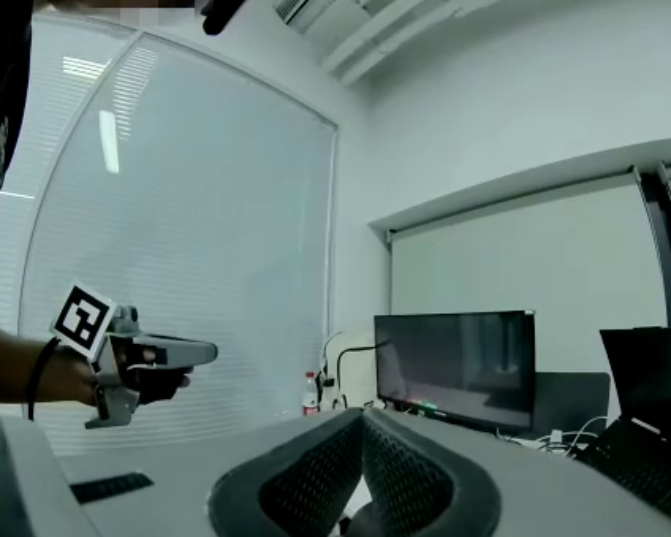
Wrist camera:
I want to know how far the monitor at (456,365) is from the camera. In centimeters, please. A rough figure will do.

69 cm.

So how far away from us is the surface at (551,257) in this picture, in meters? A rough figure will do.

0.75 m.

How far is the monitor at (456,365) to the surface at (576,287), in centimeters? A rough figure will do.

59 cm.

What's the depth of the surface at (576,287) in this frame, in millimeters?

654 mm.

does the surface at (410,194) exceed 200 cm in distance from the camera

No.

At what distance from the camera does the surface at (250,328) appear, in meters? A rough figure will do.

0.91 m.

